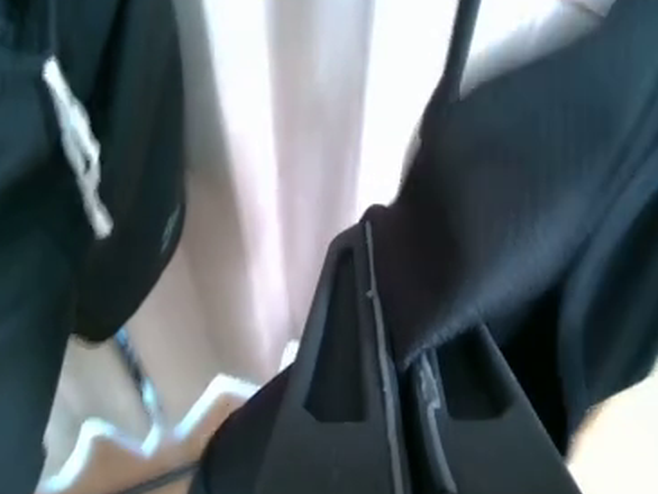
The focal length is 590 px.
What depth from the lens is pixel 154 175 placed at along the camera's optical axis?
1.921 ft

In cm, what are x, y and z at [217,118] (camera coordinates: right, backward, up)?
(-12.2, -65.6, 14.2)

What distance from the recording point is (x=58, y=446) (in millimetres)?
1108

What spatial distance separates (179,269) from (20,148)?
0.540 m

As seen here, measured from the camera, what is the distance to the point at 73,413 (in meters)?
1.115

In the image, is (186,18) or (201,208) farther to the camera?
(201,208)

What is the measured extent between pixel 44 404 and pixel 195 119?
0.338 meters

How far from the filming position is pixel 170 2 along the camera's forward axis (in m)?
0.518

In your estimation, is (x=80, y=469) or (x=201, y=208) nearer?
(x=201, y=208)

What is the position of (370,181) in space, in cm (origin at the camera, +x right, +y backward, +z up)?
(5.9, -83.9, 9.4)

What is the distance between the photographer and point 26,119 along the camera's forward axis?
36.5cm

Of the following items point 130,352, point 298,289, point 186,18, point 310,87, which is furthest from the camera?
point 298,289

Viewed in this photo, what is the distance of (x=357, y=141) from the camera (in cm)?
77.8

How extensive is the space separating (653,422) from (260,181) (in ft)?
3.280

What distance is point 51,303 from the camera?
459 mm

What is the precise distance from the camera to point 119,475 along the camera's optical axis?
3.755ft

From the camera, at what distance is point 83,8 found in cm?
43.6

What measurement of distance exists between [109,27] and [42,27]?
4.76 inches

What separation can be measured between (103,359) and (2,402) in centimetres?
49.1

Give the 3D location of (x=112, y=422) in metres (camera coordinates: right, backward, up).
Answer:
(-0.412, -1.122, -0.335)

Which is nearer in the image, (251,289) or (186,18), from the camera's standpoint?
(186,18)

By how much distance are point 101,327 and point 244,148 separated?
0.868 feet

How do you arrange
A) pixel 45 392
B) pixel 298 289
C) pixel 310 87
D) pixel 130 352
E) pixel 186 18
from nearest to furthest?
pixel 45 392
pixel 186 18
pixel 310 87
pixel 130 352
pixel 298 289
